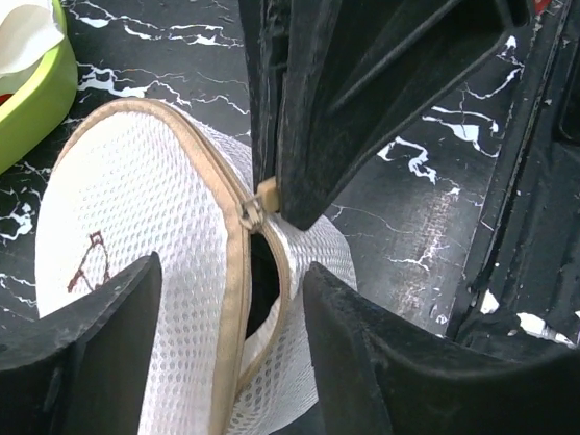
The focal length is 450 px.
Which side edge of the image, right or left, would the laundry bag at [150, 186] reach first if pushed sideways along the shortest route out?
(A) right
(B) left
B
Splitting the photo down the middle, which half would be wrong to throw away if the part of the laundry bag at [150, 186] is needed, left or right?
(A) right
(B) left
B
